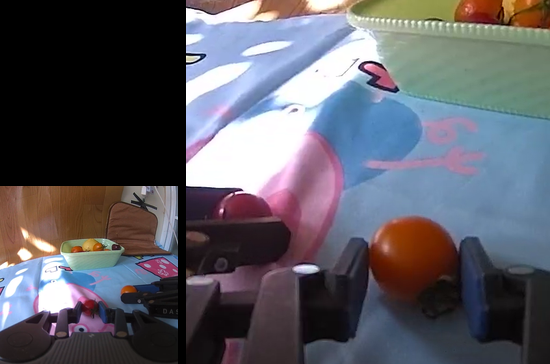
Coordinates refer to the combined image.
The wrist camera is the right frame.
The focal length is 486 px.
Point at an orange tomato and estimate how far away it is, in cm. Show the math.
Position in the image: (413, 255)
Edge pixels: (374, 277), (446, 230)
Size in pixels = √((446 − 374)² + (277 − 230)²) = 86 px
True size ≈ 2.5 cm
Distance from the camera = focal length × true size ÷ size in pixels = 486 × 2.5 ÷ 86 = 14.1 cm
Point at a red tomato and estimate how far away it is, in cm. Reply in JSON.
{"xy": [241, 206], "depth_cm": 18.2}
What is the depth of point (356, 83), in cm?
30.2
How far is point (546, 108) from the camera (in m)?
0.235
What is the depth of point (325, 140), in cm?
25.2
